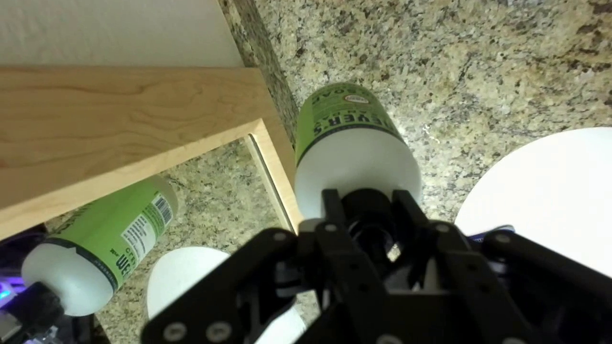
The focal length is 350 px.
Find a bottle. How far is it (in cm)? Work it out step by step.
Location: (354, 154)
Endpoints: (296, 155), (401, 138)
Apparent size = √((401 - 296)² + (155 - 138)²) = 106 px
Physical size ≈ 5.6 cm
Depth = focal length × physical size / apparent size = 350 × 5.6 / 106 = 18.5 cm
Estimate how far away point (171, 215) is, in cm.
54.7
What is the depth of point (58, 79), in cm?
17.7
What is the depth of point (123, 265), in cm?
43.6
